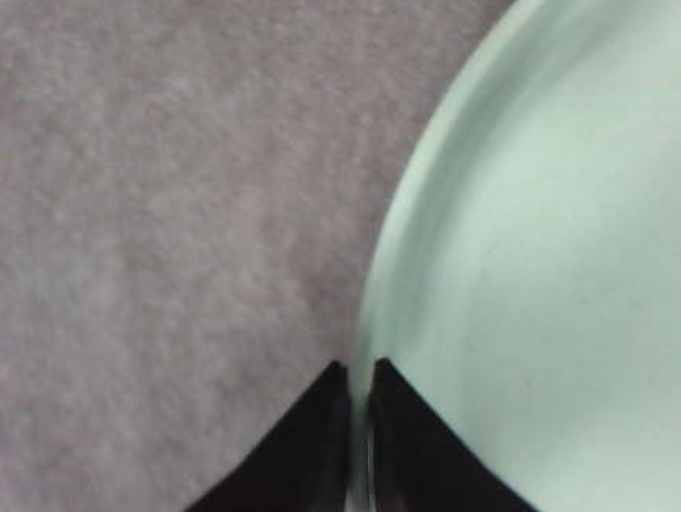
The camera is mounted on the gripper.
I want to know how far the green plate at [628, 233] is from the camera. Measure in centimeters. ~15.0 cm
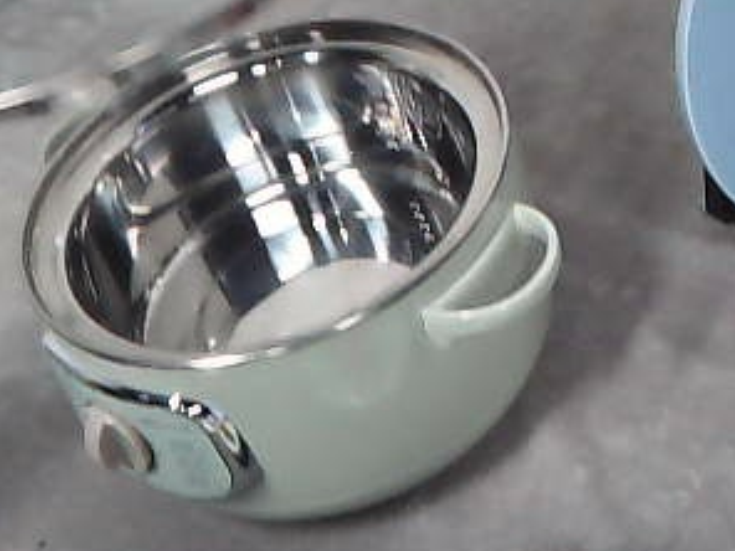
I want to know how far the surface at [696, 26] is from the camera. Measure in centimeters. ~51.6 cm
